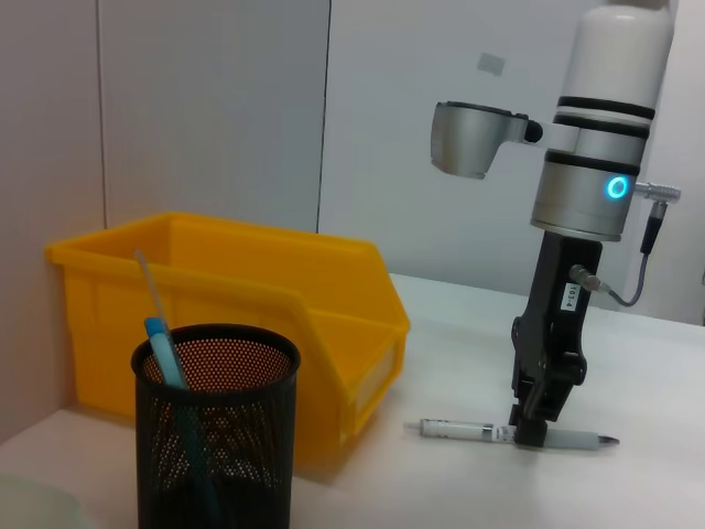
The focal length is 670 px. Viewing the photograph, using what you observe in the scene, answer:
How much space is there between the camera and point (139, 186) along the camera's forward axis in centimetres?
52.3

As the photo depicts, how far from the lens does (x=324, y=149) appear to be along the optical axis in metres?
0.856

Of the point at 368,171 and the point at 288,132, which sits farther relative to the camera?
the point at 368,171

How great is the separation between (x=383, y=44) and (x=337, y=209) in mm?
211

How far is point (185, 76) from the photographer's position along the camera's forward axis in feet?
1.836

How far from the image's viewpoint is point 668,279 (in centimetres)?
85.1

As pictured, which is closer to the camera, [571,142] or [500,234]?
[571,142]

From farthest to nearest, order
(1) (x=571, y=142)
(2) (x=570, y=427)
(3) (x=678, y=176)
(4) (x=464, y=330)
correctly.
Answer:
(3) (x=678, y=176) > (4) (x=464, y=330) > (2) (x=570, y=427) > (1) (x=571, y=142)

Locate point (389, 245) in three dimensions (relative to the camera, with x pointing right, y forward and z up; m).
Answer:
(0.058, 0.877, 0.029)

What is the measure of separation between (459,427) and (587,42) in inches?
10.38

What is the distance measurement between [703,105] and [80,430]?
751 mm

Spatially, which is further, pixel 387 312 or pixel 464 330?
pixel 464 330

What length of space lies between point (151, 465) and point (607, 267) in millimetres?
681

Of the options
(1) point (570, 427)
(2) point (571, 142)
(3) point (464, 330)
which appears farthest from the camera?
(3) point (464, 330)

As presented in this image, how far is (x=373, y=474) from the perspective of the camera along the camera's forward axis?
0.430 m

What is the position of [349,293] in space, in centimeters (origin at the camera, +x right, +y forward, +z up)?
(0.4, 51.7, -2.1)

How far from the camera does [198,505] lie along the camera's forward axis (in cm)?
31.8

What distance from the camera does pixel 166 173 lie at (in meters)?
0.555

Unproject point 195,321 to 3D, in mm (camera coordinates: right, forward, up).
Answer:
(-94, 421, -34)

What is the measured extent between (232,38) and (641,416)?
477 millimetres

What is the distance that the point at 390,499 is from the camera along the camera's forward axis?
40.5 cm

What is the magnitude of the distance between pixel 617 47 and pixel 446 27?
0.454 meters

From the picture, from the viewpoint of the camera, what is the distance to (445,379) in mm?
571
